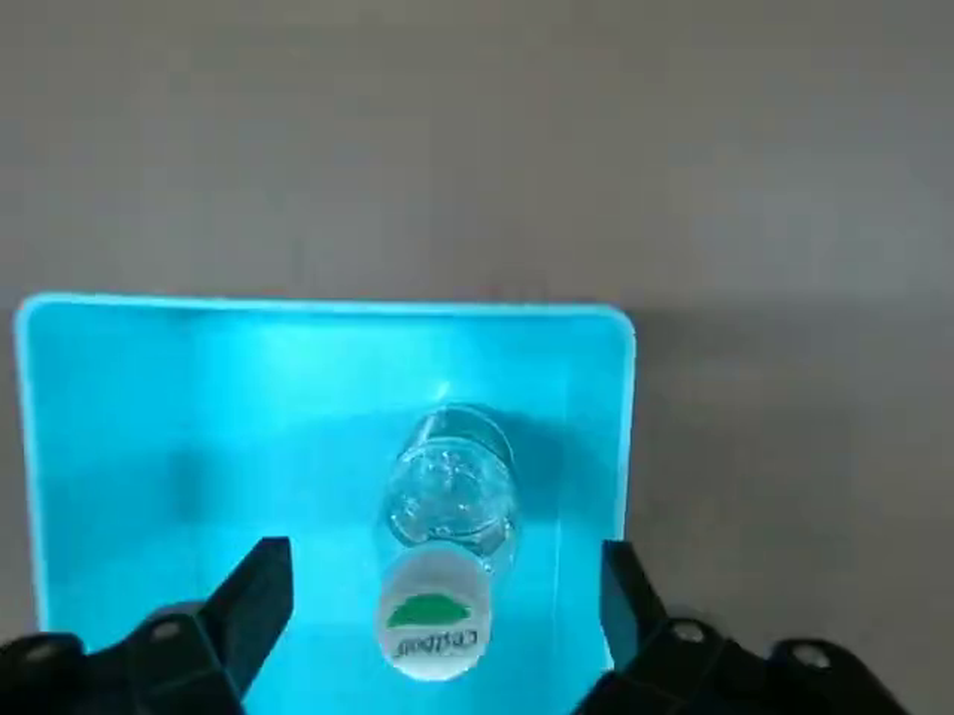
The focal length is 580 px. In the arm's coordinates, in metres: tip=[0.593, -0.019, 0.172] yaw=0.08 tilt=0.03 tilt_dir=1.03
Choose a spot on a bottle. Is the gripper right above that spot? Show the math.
Bottle: pixel (447, 499)
Going straight down, the gripper lands at: (449, 552)
Offset right in the image ≈ -0.003 m
Offset up in the image ≈ -0.003 m
Image right, in the arm's axes = (cos(yaw), sin(yaw)) = (cos(0.08), sin(0.08)) = (0.997, 0.080)
Image up, in the arm's axes = (-sin(yaw), cos(yaw)) = (-0.080, 0.997)
Move = offset right * image right + offset up * image up = -0.003 * (0.997, 0.080) + (-0.003) * (-0.080, 0.997) = (-0.003, -0.003) m
Goal = tip + move = (0.593, -0.019) + (-0.003, -0.003) = (0.590, -0.022) m
Length of the move = sqrt((-0.003)^2 + (-0.003)^2) = 0.004 m
Lined up (within 0.02 m)? 0.004 < 0.02, so yes
